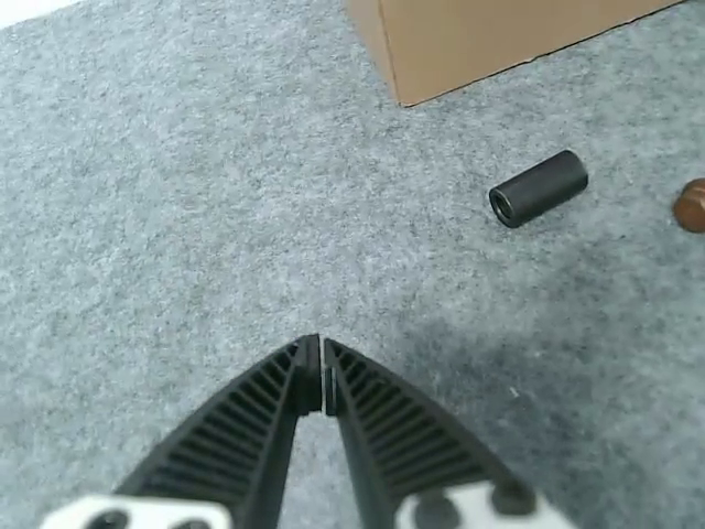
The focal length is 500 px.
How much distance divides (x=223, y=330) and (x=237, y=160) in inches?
3.79

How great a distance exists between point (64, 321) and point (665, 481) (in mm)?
246

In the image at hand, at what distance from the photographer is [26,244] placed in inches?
10.42

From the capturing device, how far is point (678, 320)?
6.74 inches

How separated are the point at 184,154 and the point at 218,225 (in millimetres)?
57

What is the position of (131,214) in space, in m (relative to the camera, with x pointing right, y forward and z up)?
(-0.113, 0.258, 0.026)

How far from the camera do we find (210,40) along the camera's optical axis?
320 mm

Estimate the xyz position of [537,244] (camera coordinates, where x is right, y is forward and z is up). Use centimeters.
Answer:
(7.4, 19.7, 0.8)

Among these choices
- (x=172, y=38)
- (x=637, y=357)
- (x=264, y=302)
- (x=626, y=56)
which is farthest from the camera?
(x=172, y=38)

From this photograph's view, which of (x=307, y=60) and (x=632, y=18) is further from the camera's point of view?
(x=307, y=60)

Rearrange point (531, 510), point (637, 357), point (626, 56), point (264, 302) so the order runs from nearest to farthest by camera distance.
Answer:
1. point (531, 510)
2. point (637, 357)
3. point (264, 302)
4. point (626, 56)

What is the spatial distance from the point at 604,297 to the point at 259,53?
23.7cm

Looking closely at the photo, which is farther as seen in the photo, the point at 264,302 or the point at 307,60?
the point at 307,60

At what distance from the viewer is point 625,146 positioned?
0.691 ft

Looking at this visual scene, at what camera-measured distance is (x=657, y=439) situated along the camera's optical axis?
15.5 cm

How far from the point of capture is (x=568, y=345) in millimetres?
175

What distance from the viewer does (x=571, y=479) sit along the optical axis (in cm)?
15.5

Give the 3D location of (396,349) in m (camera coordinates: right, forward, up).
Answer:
(0.017, 0.189, -0.032)

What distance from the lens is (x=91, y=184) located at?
0.907 feet

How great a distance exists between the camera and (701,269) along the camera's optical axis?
178mm

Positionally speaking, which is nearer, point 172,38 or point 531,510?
point 531,510

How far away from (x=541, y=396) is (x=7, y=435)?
21.5 centimetres

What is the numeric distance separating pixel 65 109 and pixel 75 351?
0.586ft
